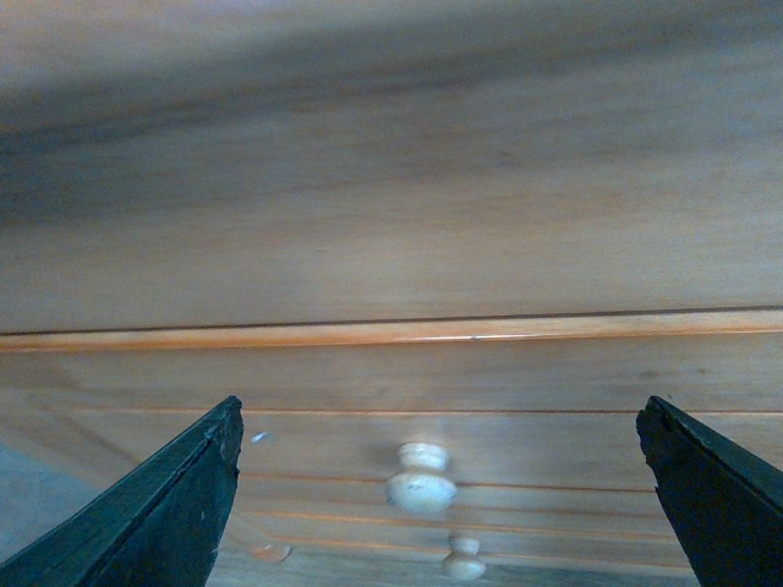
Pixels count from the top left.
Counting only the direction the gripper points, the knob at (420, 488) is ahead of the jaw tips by 3 cm.
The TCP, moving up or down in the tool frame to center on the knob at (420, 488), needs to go 6 cm down.
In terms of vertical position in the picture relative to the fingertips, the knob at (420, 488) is further down.
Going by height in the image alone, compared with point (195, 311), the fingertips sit lower.
